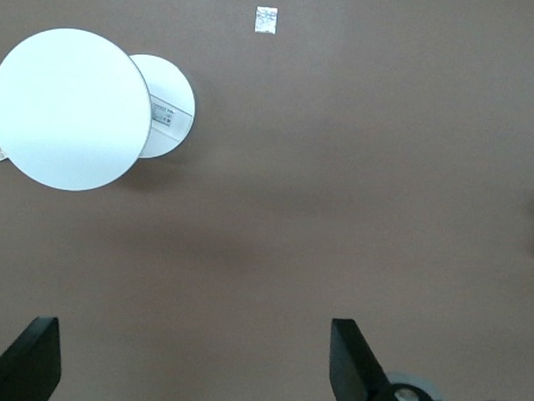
How far left/right must the TCP travel to sit in line with the small white tag seen at (266,18)? Roughly is fine. Don't use digits.
Answer:
right: two inches
